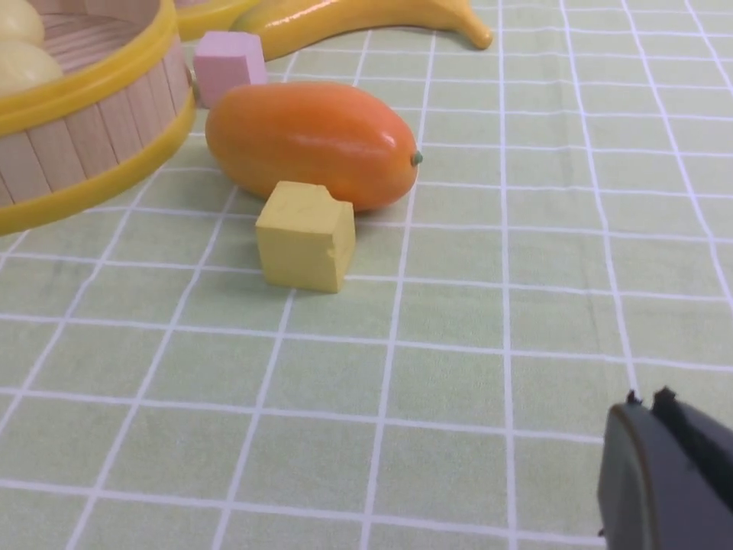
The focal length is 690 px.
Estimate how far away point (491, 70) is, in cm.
46.3
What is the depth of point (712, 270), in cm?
31.4
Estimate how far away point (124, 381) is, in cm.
28.2
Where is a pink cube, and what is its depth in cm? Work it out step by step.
Location: (229, 62)
Edge pixels: (195, 72), (263, 59)
Size in pixels = √((263 − 195)² + (72 − 59)²) = 69 px
True size ≈ 4.3 cm
Distance = focal length × true size ÷ size in pixels = 690 × 4.3 ÷ 69 = 43.0 cm
